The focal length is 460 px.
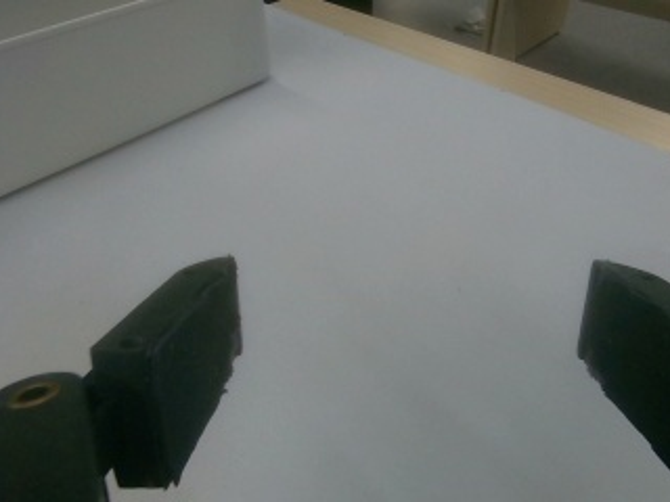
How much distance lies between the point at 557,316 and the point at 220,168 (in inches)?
9.79

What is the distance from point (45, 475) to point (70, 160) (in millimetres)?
350

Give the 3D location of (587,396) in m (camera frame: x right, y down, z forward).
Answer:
(0.115, 0.067, 0.199)

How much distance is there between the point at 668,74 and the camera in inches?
67.61

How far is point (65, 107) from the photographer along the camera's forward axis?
32.6cm

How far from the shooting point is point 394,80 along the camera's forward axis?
416 millimetres

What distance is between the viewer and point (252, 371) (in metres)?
0.227

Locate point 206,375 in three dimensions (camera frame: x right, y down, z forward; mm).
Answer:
(-23, 22, 83)

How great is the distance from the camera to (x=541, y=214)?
28.3 cm

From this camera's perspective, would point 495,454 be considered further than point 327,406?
No

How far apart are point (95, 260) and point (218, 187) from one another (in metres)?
0.091

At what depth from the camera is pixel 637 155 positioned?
0.315m

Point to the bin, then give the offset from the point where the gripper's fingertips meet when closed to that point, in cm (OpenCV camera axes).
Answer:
(82, 103), offset (-19.4, -11.0, 22.0)

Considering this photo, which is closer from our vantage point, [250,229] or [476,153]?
[250,229]

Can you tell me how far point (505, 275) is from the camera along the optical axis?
0.252m

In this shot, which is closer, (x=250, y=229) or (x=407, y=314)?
(x=407, y=314)

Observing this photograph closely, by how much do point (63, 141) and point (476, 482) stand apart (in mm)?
341

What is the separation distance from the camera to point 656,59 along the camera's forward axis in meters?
1.805
